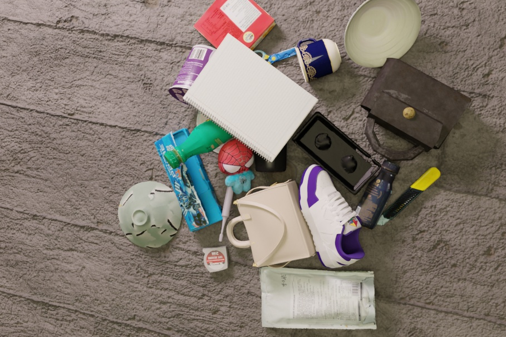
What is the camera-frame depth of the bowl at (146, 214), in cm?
126.8
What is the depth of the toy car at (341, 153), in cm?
117.4
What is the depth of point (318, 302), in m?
1.18
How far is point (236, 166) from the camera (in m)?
1.18
